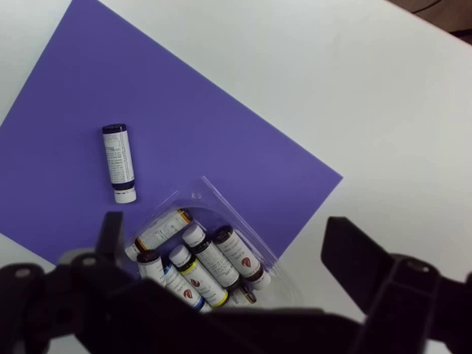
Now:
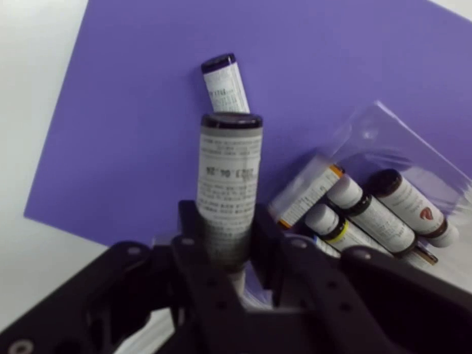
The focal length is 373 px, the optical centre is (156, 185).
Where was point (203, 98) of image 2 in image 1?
[101, 150]
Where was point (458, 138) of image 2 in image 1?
[279, 213]
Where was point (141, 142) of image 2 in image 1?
[55, 170]
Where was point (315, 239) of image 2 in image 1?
[171, 269]
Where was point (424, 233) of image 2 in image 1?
[246, 276]
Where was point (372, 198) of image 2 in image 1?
[211, 243]
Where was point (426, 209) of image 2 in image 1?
[246, 258]
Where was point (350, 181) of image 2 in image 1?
[197, 227]
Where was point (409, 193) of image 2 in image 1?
[235, 245]
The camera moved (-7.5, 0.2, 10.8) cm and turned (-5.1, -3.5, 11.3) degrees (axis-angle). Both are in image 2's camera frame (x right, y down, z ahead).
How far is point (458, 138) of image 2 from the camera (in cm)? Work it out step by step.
In image 1: (279, 213)
Lens distortion: small
Without the rotation = (279, 213) rotated by (5.1, 3.5, -11.3) degrees = (305, 153)
Disparity in x = 305 − 458 = -153 px
Pixels from centre = 305 − 156 = 149 px
Depth = (focal length × move right − pixels from centre × move ahead) ÷ disparity = (373 × (-7.5) − 149 × 10.8) ÷ (-153) = (-2797.5 − 1609.2) ÷ (-153) = -4406.7 ÷ (-153) = 28.8 cm
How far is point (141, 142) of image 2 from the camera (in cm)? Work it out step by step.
In image 1: (55, 170)
Lens distortion: small
Without the rotation = (55, 170) rotated by (5.1, 3.5, -11.3) degrees = (74, 155)
Disparity in x = 74 − 141 = -67 px
Pixels from centre = 74 − 156 = -82 px
Depth = (focal length × move right − pixels from centre × move ahead) ÷ disparity = (373 × (-7.5) − (-82) × 10.8) ÷ (-67) = (-2797.5 − (-885.6)) ÷ (-67) = -1911.9 ÷ (-67) = 28.5 cm
